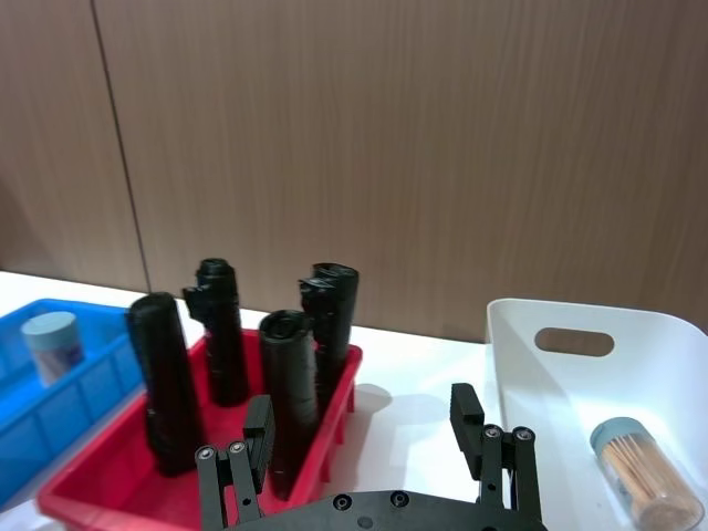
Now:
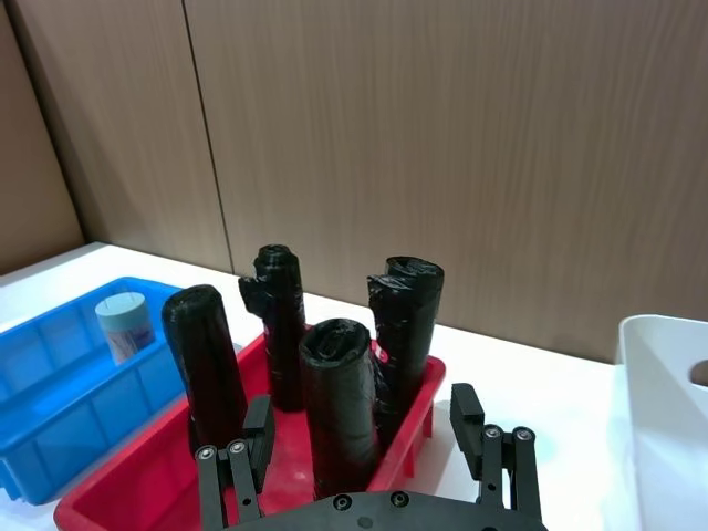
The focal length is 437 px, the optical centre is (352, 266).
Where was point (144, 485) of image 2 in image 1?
[107, 476]
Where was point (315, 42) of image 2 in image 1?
[234, 81]
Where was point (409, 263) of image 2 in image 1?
[331, 268]
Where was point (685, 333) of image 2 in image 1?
[530, 310]
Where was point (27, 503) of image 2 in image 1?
out of view
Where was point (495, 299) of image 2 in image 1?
[395, 298]
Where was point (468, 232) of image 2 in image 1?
[371, 244]
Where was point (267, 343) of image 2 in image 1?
[207, 345]
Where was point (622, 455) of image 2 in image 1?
[492, 394]
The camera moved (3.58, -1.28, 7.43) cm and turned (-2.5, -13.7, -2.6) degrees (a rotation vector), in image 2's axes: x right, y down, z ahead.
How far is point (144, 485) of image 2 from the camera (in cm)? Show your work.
In image 1: (107, 476)
Lens distortion: small
Without the rotation = (107, 476) rotated by (2.5, 13.7, 2.6) degrees = (226, 427)
Disparity in x = 226 - 144 = 82 px
Pixels from centre = 226 - 352 = -126 px
Depth = (focal length * move right - pixels from centre * move ahead) / disparity = (437 * 3.58 - (-126) * 7.43) / 82 = (1564.46 - (-936.18)) / 82 = 2500.64 / 82 = 30.5 cm
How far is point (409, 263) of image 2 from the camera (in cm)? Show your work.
In image 1: (331, 268)
Lens distortion: small
Without the rotation = (331, 268) rotated by (2.5, 13.7, 2.6) degrees = (437, 250)
Disparity in x = 437 - 409 = 28 px
Pixels from centre = 437 - 352 = 85 px
Depth = (focal length * move right - pixels from centre * move ahead) / disparity = (437 * 3.58 - 85 * 7.43) / 28 = (1564.46 - 631.55) / 28 = 932.91 / 28 = 33.3 cm
